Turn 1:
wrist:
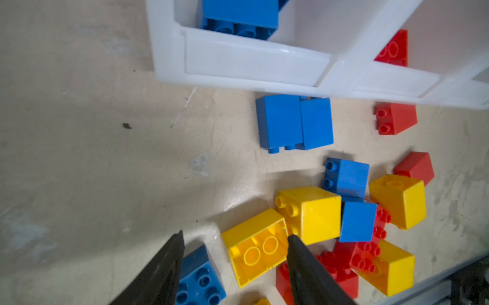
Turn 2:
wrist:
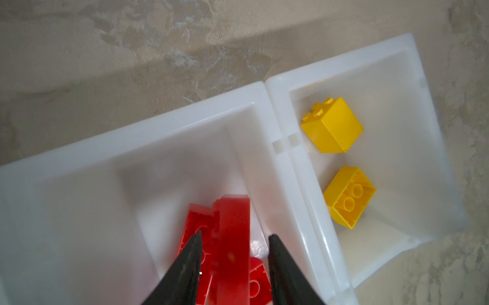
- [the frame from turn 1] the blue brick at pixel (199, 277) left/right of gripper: left
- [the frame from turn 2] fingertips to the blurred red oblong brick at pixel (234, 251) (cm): 0.8
